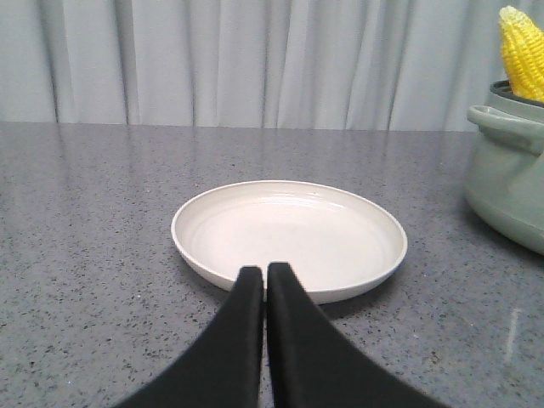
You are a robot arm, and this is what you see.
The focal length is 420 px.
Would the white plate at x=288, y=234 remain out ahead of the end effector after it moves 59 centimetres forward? no
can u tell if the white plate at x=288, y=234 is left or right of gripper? right
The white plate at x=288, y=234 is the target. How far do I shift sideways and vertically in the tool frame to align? right: 2.8 centimetres, down: 11.3 centimetres
